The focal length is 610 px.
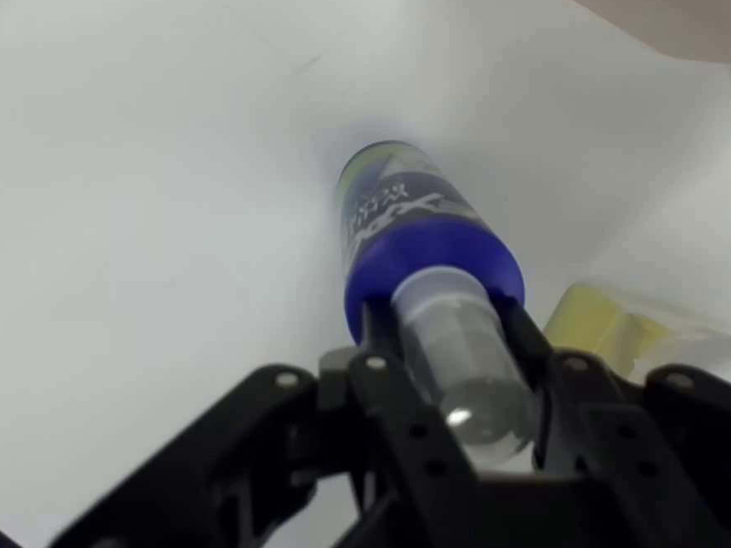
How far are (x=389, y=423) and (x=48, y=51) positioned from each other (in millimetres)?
250

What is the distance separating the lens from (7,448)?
0.32 m

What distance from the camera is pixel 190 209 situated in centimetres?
30.5

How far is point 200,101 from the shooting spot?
0.945ft

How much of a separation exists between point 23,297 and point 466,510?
28.7 cm

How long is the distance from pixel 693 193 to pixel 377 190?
0.676 feet

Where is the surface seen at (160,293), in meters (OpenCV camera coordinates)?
(-0.109, 0.010, 0.318)

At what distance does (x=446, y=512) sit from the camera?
7.9 centimetres

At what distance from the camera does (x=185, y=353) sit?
33.4 cm

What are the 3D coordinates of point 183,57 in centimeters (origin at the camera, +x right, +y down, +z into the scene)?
(-8.5, -10.1, 28.0)

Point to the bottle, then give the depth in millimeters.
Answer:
[427,234], 172 millimeters

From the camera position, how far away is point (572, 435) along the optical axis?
0.350 feet

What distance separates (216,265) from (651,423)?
25.2 cm

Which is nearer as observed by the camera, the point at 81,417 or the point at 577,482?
the point at 577,482

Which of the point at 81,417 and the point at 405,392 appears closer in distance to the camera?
the point at 405,392

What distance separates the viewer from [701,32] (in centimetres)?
25.1

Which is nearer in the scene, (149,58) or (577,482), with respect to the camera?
(577,482)

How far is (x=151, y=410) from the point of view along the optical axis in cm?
34.1
